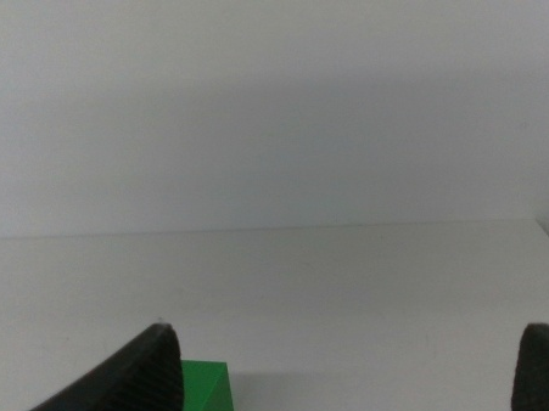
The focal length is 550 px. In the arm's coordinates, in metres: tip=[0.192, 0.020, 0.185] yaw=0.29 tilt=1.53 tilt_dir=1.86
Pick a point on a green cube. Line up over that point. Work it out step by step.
Green cube: pixel (203, 399)
Where the gripper would land: below the picture
Offset right in the picture ~ -0.078 m
Offset up in the picture ~ 0.160 m
Picture right, in the arm's axes = (cos(yaw), sin(yaw)) = (cos(0.29), sin(0.29)) = (0.958, 0.286)
Picture up, in the arm's axes = (-sin(yaw), cos(yaw)) = (-0.286, 0.958)
Move = offset right * picture right + offset up * picture up = -0.078 * (0.958, 0.286) + 0.160 * (-0.286, 0.958) = (-0.120, 0.131) m
New position = tip + move = (0.192, 0.020) + (-0.120, 0.131) = (0.072, 0.151) m
Distance to move = sqrt((-0.120)**2 + 0.131**2) = 0.178 m
Lined up before moving (within 0.02 m)? 0.178 >= 0.02, so no
